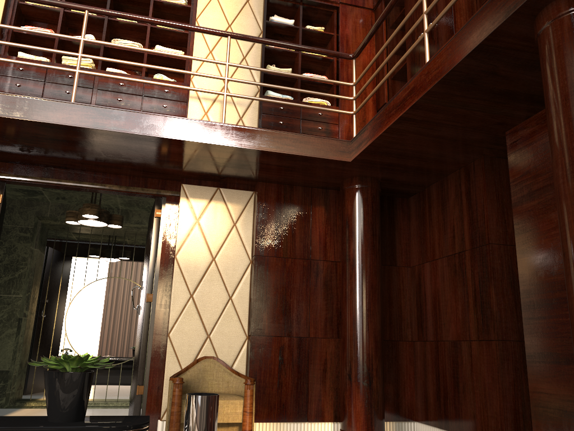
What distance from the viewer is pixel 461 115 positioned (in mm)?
2823

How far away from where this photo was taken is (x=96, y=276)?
17.9ft

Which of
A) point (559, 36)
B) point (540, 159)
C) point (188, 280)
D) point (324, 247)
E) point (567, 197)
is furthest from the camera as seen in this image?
point (324, 247)

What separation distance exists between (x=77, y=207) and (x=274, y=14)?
112 inches

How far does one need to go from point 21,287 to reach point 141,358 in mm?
1984

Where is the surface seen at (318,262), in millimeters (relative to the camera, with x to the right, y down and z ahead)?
(256, 378, 4013)

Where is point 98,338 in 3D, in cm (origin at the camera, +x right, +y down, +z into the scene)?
(-201, 131, 530)

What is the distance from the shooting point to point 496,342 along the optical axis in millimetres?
3079

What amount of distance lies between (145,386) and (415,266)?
2319mm

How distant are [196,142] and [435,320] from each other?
220cm

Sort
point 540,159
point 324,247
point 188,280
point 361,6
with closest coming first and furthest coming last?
point 540,159 → point 188,280 → point 324,247 → point 361,6

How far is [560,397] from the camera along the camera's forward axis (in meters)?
2.17

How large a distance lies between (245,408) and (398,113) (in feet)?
6.83

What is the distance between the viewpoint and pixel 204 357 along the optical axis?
3.61 m

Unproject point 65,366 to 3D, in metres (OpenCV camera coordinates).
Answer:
(-0.69, 0.47, 1.55)

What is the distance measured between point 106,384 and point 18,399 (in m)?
0.83

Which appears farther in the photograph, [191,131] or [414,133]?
[191,131]

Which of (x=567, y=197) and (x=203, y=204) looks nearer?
(x=567, y=197)

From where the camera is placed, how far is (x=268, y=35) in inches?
193

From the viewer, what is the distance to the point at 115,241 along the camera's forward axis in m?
5.58

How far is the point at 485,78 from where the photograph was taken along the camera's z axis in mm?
2443

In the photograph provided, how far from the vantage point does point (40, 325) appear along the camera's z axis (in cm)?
518

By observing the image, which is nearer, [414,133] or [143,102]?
[414,133]
